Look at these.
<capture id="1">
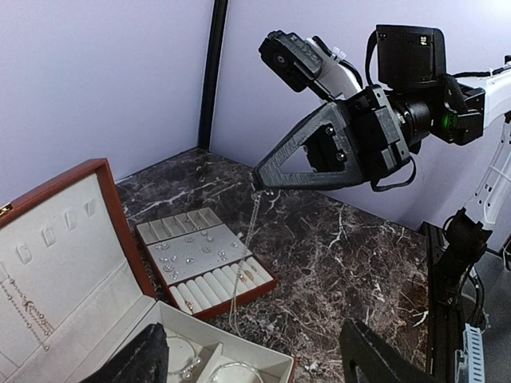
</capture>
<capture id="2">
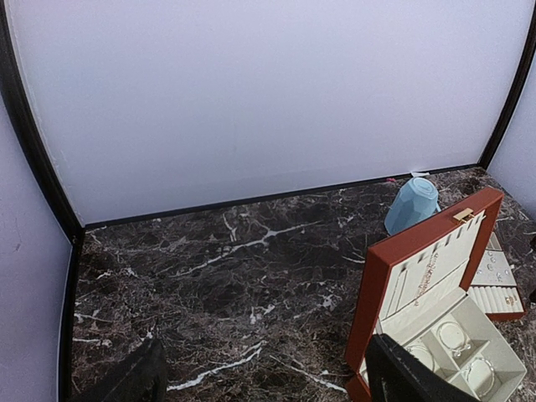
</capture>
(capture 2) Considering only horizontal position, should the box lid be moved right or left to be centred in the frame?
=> left
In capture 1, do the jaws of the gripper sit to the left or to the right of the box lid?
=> right
